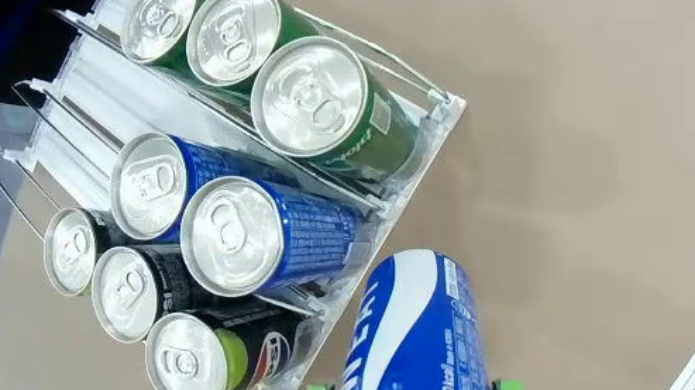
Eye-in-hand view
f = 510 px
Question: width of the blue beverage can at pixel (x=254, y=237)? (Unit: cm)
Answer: Somewhere near 4.6 cm.

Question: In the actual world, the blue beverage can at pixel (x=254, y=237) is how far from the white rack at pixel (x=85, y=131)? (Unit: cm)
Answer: I get 31.5 cm.

